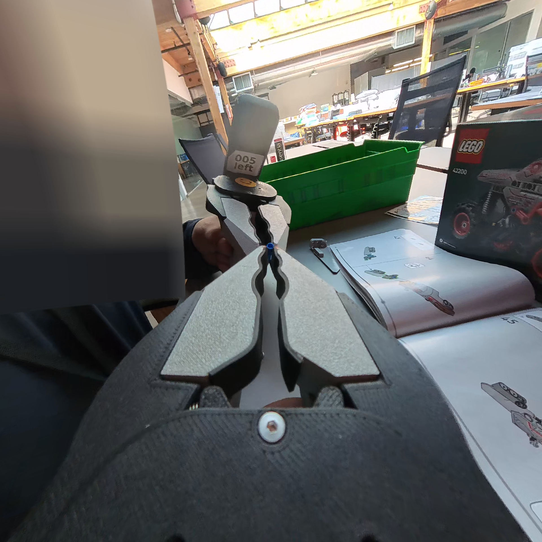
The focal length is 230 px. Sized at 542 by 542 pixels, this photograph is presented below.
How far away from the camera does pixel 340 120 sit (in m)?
4.008

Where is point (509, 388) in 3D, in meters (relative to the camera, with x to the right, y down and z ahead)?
(0.156, 0.077, 0.149)

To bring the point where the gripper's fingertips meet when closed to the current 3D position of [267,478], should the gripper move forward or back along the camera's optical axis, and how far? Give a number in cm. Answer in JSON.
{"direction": "back", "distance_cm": 11.0}

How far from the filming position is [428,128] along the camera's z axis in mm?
1311

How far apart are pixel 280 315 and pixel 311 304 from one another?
0.013 meters

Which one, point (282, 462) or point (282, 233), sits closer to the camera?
point (282, 462)

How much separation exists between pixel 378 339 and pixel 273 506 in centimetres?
5.4

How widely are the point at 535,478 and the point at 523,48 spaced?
654.2cm

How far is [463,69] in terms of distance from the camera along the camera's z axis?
109.1 cm

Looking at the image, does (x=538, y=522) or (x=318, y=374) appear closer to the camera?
(x=318, y=374)

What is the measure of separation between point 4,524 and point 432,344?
1.105 ft

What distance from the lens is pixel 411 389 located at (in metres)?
0.061

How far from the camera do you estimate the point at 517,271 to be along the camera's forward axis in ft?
0.663

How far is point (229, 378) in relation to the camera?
6.7cm

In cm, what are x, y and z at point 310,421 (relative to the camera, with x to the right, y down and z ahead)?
(0.9, 3.4, 5.1)

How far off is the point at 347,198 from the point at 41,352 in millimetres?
460

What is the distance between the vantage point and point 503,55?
15.600 ft

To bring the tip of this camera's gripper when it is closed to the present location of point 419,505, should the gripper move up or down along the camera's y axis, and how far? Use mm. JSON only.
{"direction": "down", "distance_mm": 55}

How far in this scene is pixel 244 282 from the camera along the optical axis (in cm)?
10.1

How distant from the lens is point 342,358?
6.9 centimetres

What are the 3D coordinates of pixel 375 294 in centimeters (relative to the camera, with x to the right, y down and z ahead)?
(10.1, 2.3, 22.0)

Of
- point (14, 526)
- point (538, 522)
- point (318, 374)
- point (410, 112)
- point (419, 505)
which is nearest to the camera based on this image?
point (419, 505)

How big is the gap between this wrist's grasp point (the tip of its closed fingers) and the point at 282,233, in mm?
61

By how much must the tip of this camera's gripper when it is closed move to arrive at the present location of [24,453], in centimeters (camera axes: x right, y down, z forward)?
(-18.9, 15.4, 2.1)

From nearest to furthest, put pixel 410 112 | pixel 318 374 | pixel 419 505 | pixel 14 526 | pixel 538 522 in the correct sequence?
pixel 419 505 < pixel 318 374 < pixel 538 522 < pixel 14 526 < pixel 410 112

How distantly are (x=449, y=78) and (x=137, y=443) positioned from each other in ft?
5.862

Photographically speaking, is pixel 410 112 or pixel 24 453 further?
pixel 410 112
